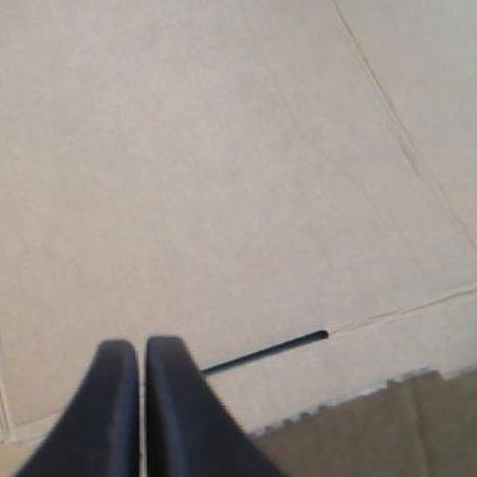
Quick one: depth of the box near [154, 109]?
32.0 cm from the camera.

How much left-right adjustment before the fingers are lined up with the box near [154, 109]?
From here, 1.0 cm right.

